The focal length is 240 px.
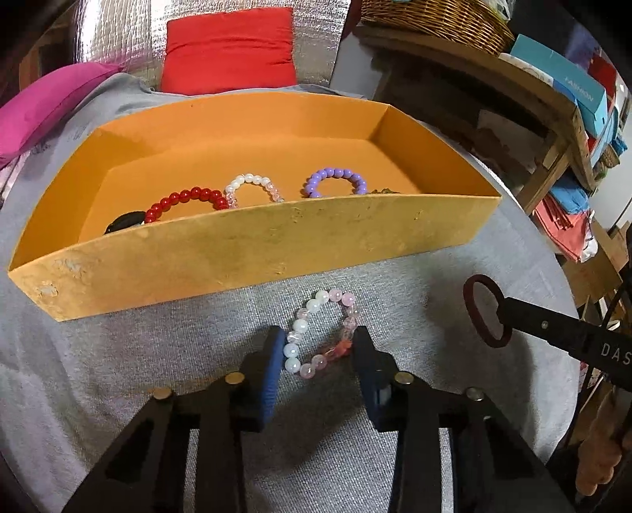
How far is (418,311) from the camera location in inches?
5.87

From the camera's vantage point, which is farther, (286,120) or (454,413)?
(286,120)

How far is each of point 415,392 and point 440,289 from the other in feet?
0.38

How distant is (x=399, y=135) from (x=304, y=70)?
2.359 feet

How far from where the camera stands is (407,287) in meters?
0.16

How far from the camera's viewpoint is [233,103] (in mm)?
199

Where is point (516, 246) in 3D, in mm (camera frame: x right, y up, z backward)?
(260, 32, -233)

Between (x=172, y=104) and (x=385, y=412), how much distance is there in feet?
0.96

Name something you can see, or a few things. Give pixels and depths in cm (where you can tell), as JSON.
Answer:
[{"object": "magenta cushion", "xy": [46, 102]}, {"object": "grey cloth", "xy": [119, 356], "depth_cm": 9.9}, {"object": "red bracelet", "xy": [185, 196]}, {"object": "wicker basket", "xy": [435, 19]}, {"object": "orange box", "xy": [277, 244], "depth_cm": 11.6}, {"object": "red cushion", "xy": [228, 50]}]

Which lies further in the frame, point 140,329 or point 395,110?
point 395,110

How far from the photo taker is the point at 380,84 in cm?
78.4

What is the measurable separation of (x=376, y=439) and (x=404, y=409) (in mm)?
54

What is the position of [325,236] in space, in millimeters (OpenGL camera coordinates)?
(5, 18, -123)

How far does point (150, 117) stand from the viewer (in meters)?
0.17

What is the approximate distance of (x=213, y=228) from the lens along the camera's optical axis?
93 millimetres

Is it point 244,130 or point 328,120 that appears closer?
point 244,130

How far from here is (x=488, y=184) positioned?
6.52 inches

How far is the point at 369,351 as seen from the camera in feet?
0.32
